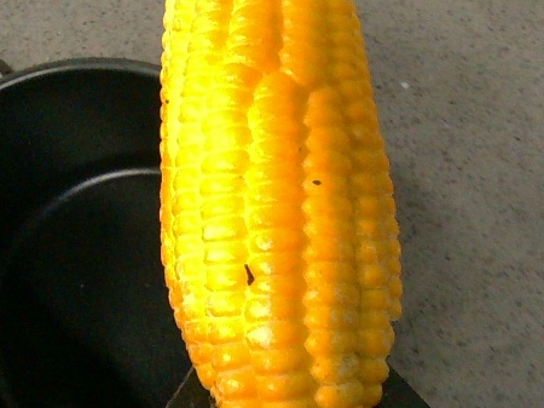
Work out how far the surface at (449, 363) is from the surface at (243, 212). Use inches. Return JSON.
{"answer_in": 6.7}
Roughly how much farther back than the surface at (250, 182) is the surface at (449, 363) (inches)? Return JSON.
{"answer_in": 5.2}
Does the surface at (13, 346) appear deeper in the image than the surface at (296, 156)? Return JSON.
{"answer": true}
